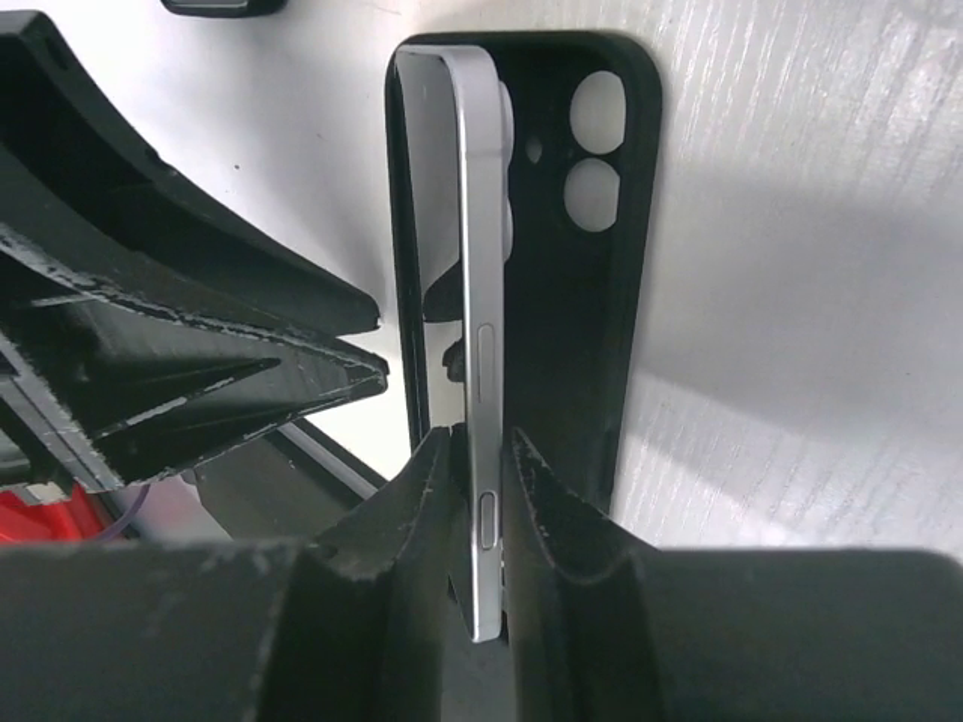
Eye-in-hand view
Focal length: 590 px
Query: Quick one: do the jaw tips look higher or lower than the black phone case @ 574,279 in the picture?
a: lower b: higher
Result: a
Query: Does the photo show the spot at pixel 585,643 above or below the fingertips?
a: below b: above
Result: a
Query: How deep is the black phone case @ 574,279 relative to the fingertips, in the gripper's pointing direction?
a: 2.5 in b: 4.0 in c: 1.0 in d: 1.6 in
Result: c
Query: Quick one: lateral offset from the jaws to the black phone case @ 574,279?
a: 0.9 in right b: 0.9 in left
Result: a
